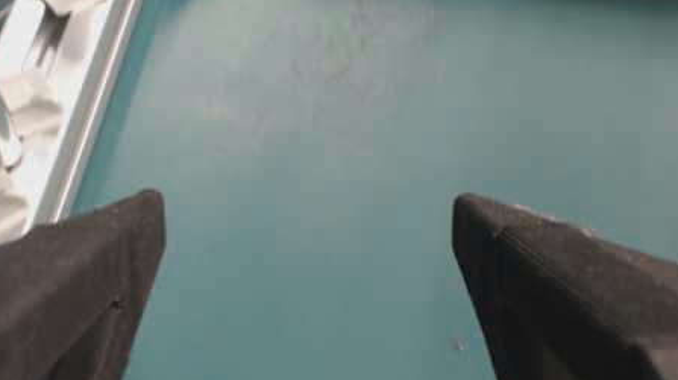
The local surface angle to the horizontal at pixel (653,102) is 0 deg.
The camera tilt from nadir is 31 deg.
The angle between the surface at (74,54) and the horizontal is 3 deg.
